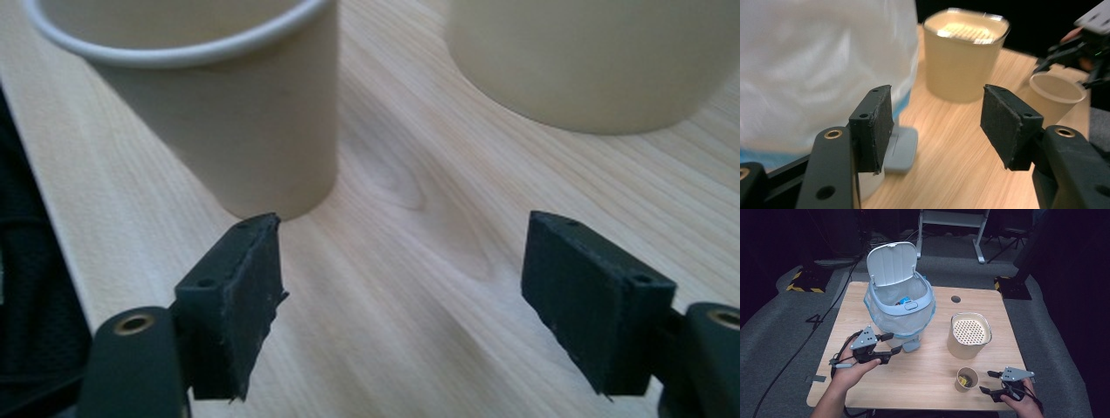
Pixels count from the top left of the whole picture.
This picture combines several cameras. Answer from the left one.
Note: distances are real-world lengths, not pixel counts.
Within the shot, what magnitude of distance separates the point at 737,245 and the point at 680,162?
38 mm

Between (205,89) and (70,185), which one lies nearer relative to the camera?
(205,89)

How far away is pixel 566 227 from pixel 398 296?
6.2 centimetres

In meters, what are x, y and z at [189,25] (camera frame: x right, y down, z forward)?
(-0.059, -0.060, 0.124)

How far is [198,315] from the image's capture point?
64 millimetres

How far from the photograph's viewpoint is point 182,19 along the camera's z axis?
121mm

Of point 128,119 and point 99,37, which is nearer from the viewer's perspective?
point 99,37

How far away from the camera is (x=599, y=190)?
0.151 metres

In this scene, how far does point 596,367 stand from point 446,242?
0.239ft

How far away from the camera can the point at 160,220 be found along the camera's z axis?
5.76 inches

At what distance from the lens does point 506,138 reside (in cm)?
16.6

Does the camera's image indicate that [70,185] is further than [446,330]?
Yes

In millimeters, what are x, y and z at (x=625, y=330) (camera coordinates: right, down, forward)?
(45, 21, 65)

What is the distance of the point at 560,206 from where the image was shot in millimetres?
147

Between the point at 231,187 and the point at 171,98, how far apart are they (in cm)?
4.3

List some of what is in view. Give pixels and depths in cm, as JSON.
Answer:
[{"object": "cup", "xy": [227, 105], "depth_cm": 8.7}]

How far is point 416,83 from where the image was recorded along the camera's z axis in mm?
185

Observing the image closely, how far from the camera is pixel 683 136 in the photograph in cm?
16.5
